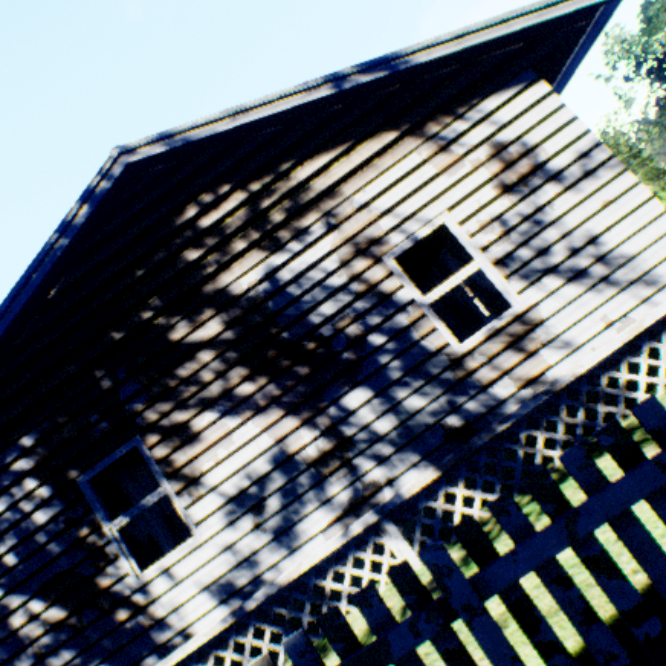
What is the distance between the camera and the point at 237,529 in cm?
606

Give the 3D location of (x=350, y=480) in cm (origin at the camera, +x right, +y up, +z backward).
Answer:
(20, -183, -610)

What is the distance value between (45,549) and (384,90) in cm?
768

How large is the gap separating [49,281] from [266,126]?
3702 mm

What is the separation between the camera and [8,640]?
234 inches

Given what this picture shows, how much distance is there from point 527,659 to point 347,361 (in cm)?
365

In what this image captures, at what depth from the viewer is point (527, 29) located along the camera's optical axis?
21.0 feet

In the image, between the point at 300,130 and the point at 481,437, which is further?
the point at 300,130

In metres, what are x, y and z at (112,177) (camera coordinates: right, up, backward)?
(-2.95, 2.06, -6.29)

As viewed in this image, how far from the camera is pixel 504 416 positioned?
607cm

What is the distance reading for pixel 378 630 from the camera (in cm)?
219

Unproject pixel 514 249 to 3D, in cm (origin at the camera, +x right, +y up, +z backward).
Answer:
(227, 106, -645)

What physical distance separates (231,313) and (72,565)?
3.88 meters

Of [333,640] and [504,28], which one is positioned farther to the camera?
[504,28]

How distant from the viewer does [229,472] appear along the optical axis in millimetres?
6167

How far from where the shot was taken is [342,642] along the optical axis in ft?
7.19

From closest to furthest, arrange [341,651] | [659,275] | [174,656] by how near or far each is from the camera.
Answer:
[341,651]
[174,656]
[659,275]

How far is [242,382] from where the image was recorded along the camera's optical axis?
6338 mm

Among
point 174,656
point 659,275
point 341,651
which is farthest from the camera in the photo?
point 659,275

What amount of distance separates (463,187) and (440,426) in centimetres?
313

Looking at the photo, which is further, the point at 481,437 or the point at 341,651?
the point at 481,437

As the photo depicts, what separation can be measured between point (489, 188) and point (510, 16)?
2.05 metres

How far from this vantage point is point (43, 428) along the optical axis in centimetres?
635
